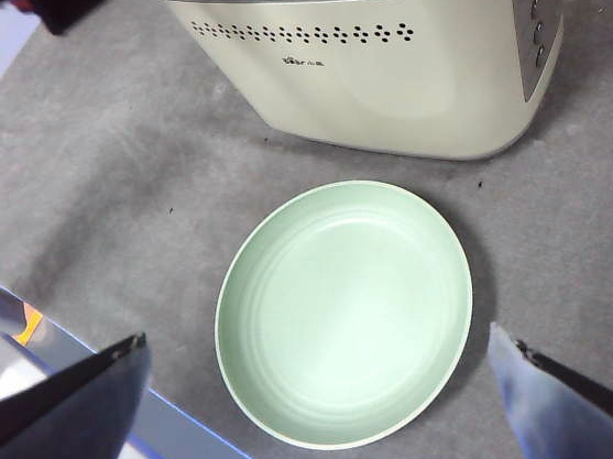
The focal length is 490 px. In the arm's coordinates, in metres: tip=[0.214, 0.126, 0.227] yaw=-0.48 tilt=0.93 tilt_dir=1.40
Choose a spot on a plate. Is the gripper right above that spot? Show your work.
Plate: at (345, 312)
Spot straight below the gripper: (453, 450)
Gap right in the image ≈ -0.068 m
Gap up in the image ≈ 0.099 m
Image right, in the arm's axes = (cos(yaw), sin(yaw)) = (cos(-0.48), sin(-0.48)) = (0.887, -0.462)
Image up, in the arm's axes = (-sin(yaw), cos(yaw)) = (0.462, 0.887)
Move = gap right · image right + gap up · image up = -0.068 · (0.887, -0.462) + 0.099 · (0.462, 0.887) = (-0.015, 0.119) m
Goal = tip + move = (0.214, 0.126) + (-0.015, 0.119) = (0.199, 0.245) m
Length of the move = √((-0.015)² + 0.119²) = 0.120 m
Lined up (within 0.02 m)? 0.120 ≥ 0.02, so no
